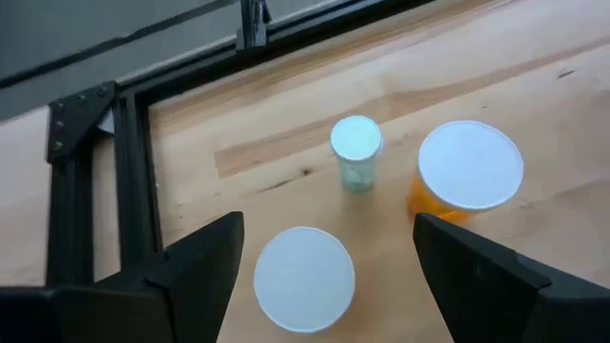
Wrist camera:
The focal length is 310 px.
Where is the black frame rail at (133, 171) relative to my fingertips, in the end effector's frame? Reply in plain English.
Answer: Shift 144 mm left, 24 mm down and 125 mm forward.
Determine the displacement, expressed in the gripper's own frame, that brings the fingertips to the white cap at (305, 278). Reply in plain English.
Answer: In the end effector's own frame, reaching the white cap at (305, 278) takes a move of 11 mm left, 34 mm down and 15 mm forward.
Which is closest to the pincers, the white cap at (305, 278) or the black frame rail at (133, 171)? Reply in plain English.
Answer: closer: the white cap
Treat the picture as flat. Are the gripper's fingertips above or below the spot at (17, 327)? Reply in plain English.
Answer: The gripper's fingertips appear above the spot at (17, 327) in the picture.
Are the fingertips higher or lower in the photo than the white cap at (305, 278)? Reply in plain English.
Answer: The fingertips are higher in the photo.
